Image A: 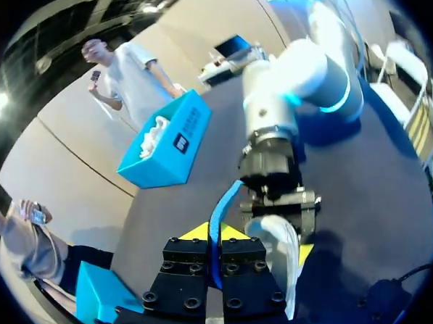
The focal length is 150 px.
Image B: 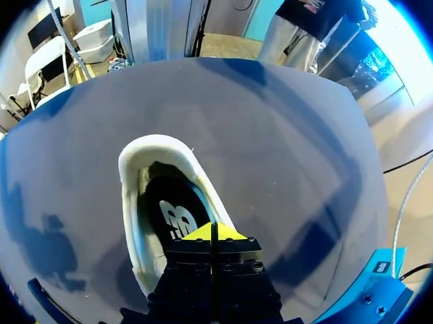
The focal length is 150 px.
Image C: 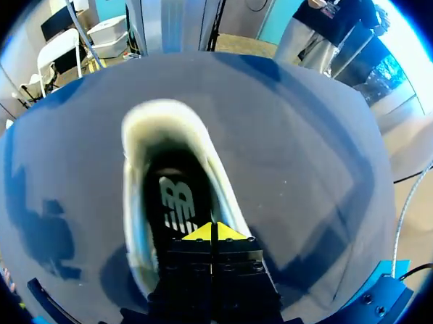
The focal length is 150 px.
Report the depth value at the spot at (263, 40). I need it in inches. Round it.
Around 66 inches.
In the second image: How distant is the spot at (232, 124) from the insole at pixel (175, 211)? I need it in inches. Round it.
Straight line: 6 inches.
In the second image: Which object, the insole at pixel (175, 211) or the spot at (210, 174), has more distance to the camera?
The spot at (210, 174) is the more distant one.
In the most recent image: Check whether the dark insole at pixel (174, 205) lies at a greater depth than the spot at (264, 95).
no
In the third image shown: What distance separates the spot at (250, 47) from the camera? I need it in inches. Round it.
Approximately 61 inches.
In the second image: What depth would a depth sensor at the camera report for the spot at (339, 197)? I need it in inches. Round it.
9 inches from the camera.
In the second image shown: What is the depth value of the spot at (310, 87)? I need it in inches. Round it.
I'd say 13 inches.
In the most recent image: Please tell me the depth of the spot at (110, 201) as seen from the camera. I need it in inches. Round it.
It's about 6 inches away.
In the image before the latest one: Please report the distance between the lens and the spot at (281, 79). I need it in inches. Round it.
The camera is 12 inches from the spot at (281, 79).
